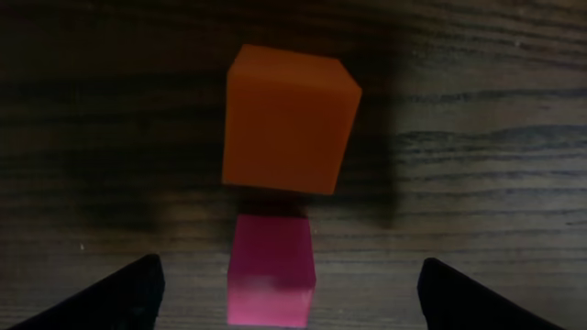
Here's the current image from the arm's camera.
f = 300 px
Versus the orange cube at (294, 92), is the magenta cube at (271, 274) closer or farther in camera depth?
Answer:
farther
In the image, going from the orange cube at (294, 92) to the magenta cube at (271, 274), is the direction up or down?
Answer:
down
